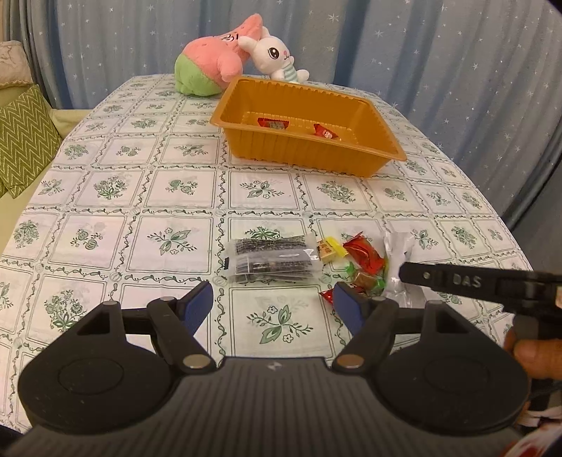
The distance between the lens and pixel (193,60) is 44cm.
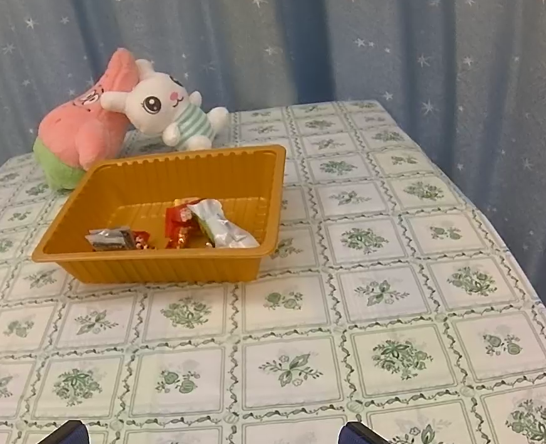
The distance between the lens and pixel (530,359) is 37cm.
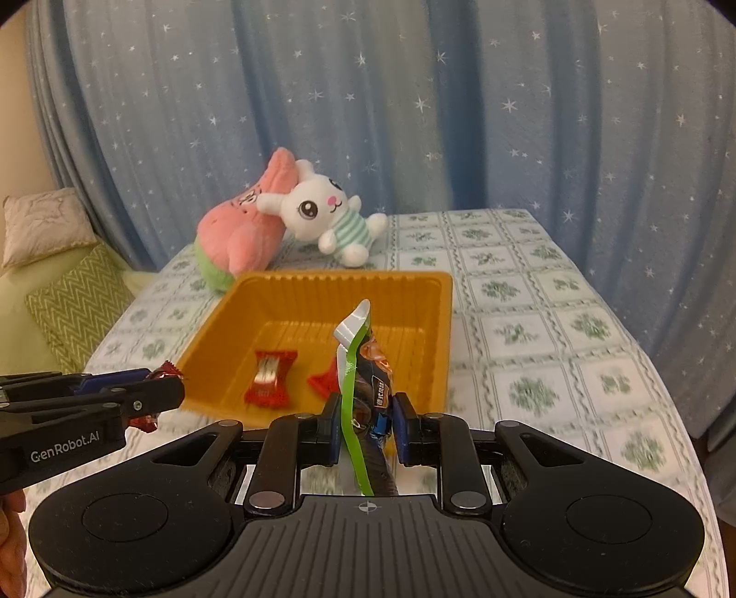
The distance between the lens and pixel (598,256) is 67cm.
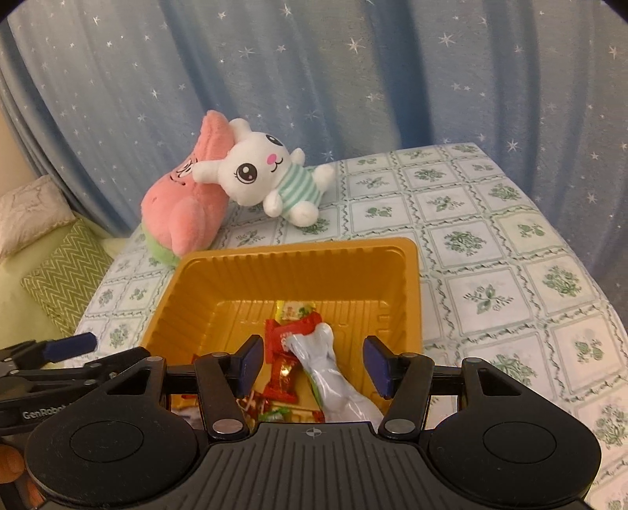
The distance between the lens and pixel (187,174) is 39cm.
